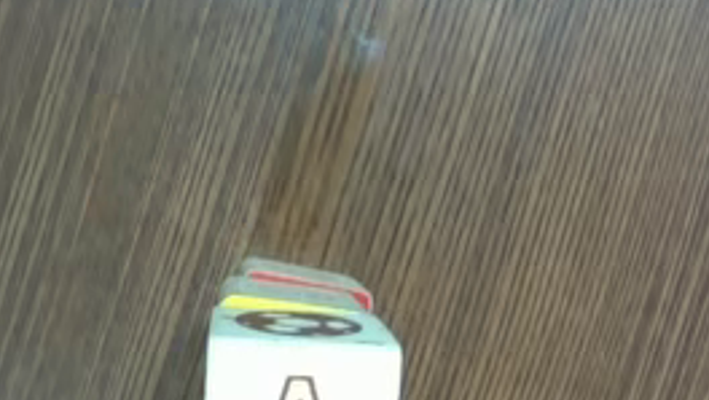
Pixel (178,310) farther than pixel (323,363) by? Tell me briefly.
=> Around 3.2 inches deeper.
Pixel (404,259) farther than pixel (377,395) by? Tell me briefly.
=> Around 3.4 inches deeper.
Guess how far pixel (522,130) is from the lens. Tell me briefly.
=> Its depth is about 9.0 inches.
